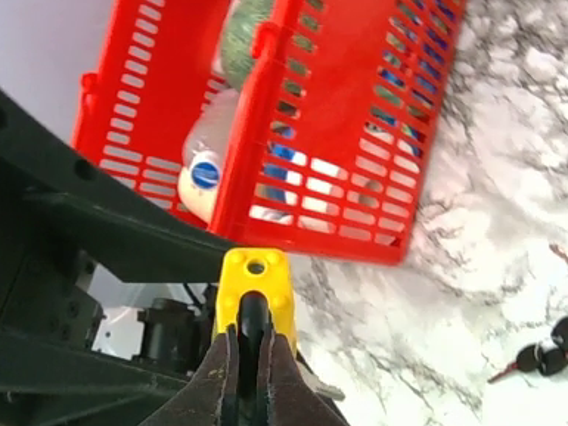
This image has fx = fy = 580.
From where the picture was taken, the point at <254, 335> is about 14.7 cm away.
The camera is separated from the point at <509, 221> by 48.9 cm.
In camera coordinates, the point at <564, 258> has a depth of 44.6 cm.
